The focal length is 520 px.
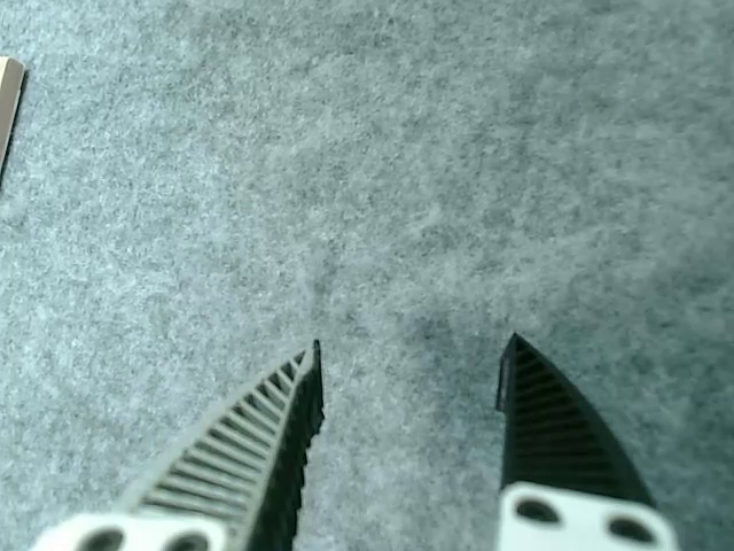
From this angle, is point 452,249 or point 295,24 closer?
point 452,249

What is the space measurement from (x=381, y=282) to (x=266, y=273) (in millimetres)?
42

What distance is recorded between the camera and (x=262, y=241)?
17.5cm

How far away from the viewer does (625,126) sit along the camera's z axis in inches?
5.28

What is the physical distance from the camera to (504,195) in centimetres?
14.5

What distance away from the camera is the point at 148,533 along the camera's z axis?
67 millimetres

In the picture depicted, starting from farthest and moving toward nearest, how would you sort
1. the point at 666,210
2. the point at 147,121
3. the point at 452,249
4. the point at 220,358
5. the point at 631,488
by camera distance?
the point at 147,121, the point at 220,358, the point at 452,249, the point at 666,210, the point at 631,488

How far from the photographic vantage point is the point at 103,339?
201 millimetres

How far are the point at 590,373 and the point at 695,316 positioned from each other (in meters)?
0.03

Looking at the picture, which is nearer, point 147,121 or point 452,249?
point 452,249

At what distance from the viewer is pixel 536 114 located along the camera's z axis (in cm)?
14.4

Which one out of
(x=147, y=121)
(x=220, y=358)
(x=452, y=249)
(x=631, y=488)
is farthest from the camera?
(x=147, y=121)

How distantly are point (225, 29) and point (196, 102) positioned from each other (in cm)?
3.0

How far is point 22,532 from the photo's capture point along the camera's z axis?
20.5cm

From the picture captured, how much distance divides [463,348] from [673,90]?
8.5cm

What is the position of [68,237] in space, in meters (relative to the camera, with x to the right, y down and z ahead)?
(-0.124, -0.017, 0.216)

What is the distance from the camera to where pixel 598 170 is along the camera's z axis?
13.6 cm

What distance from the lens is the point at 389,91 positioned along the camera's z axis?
0.16 metres

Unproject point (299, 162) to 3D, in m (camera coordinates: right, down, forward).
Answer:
(-0.022, -0.038, 0.174)

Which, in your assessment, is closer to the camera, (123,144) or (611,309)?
(611,309)

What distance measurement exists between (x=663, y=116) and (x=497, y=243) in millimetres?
51

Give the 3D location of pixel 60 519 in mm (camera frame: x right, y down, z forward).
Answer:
(-117, 92, 197)

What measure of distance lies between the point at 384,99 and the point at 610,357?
0.328ft
